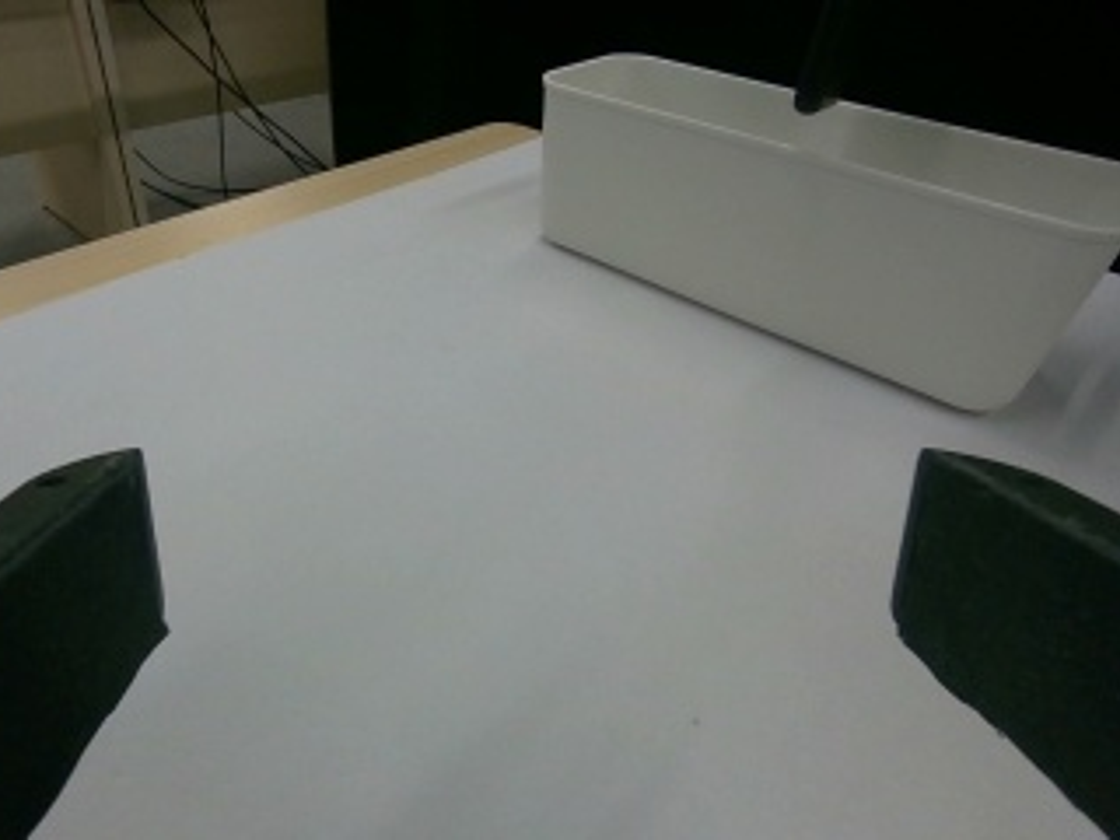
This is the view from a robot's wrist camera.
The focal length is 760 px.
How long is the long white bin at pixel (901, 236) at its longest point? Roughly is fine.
It's 258 millimetres long.
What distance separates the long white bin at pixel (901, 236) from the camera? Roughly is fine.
Around 323 millimetres.
